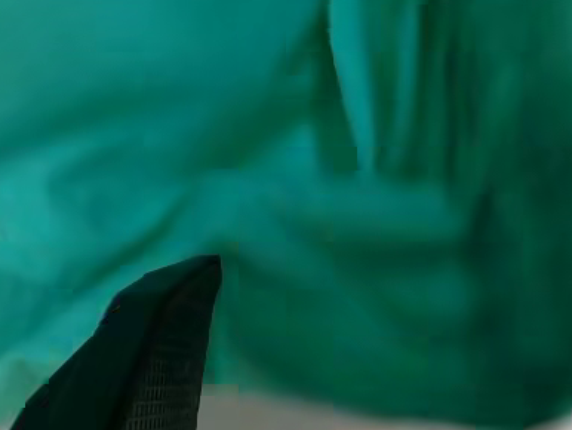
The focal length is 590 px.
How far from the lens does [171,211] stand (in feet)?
0.39

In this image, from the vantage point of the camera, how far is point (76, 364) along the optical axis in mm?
71

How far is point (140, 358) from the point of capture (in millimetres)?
69

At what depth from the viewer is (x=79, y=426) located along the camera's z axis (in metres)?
0.06

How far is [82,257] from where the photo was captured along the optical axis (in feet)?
0.41

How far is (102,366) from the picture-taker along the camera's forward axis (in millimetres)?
69

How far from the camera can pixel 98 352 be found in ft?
0.23
